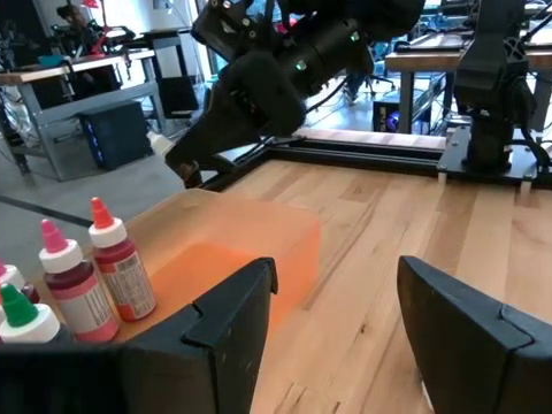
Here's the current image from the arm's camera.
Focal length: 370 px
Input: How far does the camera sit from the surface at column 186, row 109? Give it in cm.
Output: 404.0
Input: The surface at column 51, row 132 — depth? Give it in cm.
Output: 311.2
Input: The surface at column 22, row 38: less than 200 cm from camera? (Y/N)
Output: N
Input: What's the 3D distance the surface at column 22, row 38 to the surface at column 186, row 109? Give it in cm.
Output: 146.2
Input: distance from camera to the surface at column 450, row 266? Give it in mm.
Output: 362
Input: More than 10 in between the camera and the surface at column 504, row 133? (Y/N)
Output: Y
